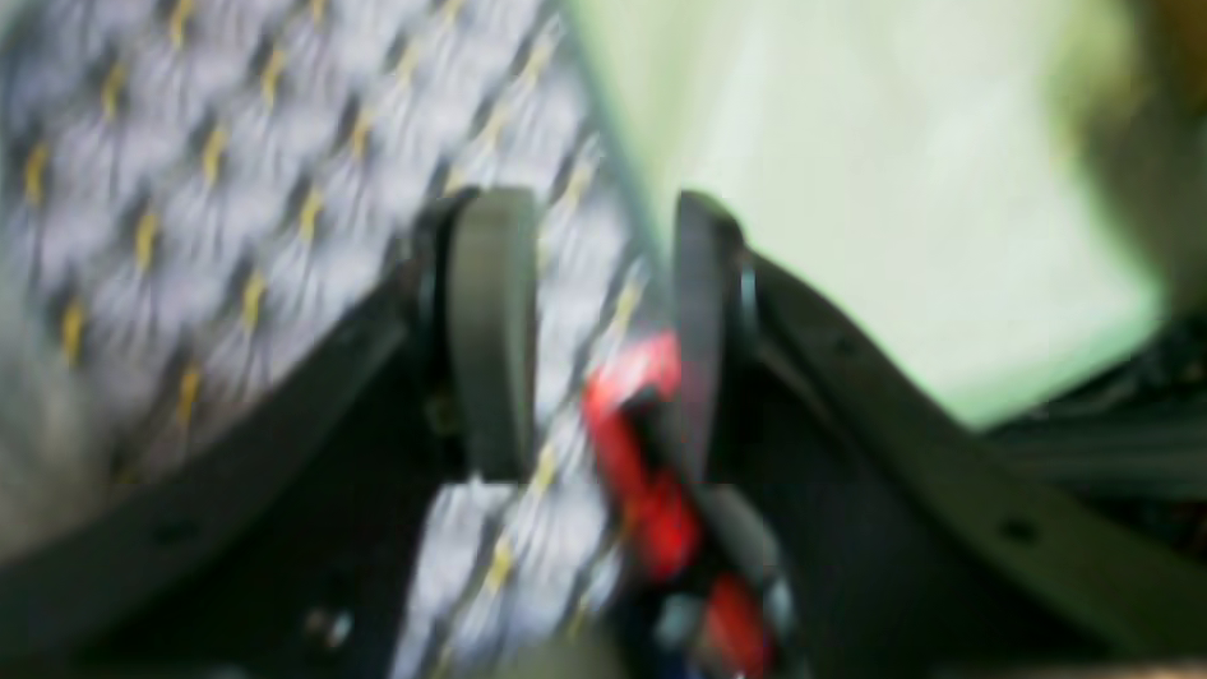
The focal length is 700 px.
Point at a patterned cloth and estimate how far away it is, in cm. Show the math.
Location: (290, 64)
Opposite edges: (50, 316), (597, 118)
Size in pixels = √((597 - 50)² + (316 - 118)²) = 582 px
Real size ≈ 15.5 cm
Distance = focal length × real size / size in pixels = 700 × 15.5 / 582 = 18.6 cm
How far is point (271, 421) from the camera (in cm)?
7.1
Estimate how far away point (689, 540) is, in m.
0.193
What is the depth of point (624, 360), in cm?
20.9
